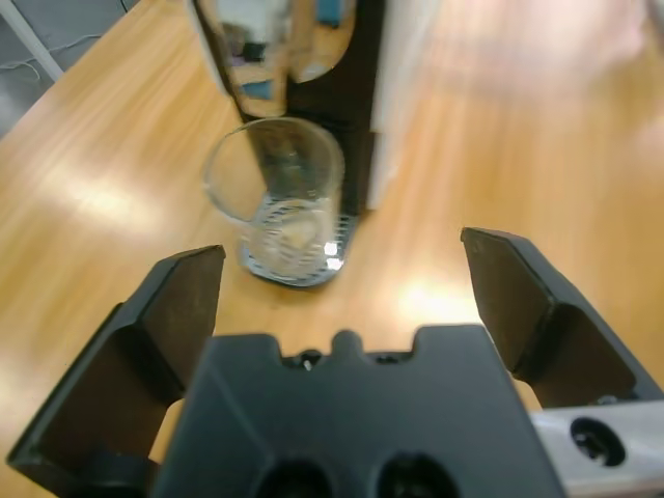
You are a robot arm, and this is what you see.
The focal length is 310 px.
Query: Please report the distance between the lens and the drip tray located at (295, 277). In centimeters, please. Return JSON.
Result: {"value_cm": 22.8}
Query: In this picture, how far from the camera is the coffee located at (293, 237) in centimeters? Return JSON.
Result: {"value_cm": 17.6}
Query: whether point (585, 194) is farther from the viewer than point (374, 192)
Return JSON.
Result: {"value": true}
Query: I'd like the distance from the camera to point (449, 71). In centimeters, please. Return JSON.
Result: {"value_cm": 35.7}
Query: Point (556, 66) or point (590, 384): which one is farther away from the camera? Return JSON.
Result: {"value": "point (556, 66)"}
